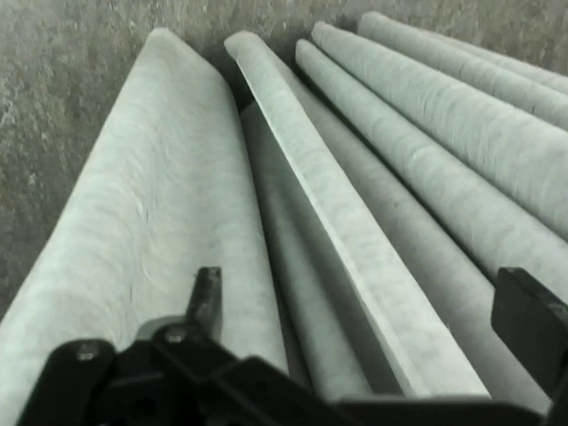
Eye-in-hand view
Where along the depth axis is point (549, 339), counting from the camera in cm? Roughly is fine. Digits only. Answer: 13
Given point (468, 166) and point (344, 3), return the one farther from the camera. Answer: point (344, 3)
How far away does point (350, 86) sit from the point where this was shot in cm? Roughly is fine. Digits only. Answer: 79
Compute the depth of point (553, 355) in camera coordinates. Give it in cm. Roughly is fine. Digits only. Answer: 13
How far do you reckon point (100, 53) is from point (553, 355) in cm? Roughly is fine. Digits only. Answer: 141
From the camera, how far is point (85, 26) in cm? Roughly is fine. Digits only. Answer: 130
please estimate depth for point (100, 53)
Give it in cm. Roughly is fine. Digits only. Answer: 133
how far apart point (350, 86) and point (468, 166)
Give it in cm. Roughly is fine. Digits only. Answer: 34
